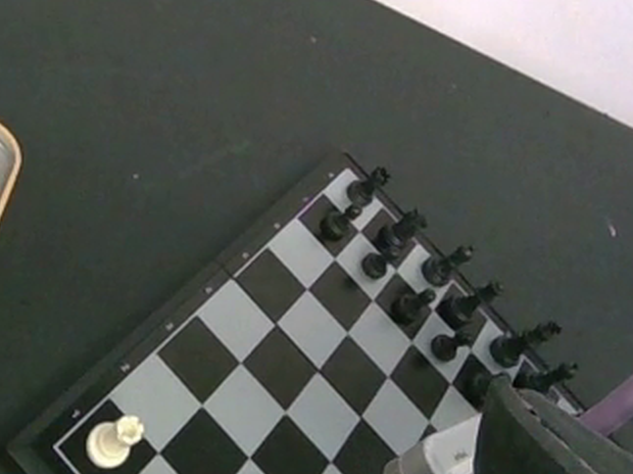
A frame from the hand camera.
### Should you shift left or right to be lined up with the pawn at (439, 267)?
Hmm, right.

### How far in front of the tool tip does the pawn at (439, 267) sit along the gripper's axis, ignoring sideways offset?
About 12.6 inches.

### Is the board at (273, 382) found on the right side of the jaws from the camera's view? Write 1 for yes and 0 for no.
1

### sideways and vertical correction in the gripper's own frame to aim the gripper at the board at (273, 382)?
Move 0.8 inches right and 7.3 inches down.

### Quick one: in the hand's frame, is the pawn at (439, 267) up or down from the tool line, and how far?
The gripper should go 7.2 inches down.

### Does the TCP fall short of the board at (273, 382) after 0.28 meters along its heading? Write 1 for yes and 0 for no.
0

